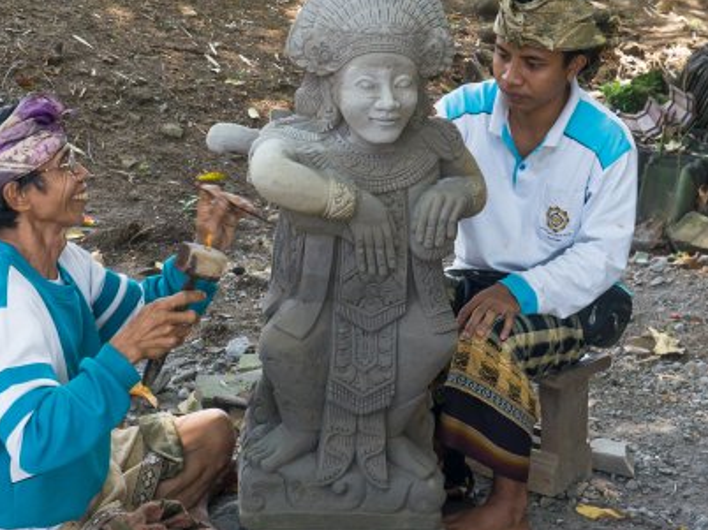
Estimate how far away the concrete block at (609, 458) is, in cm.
452.0
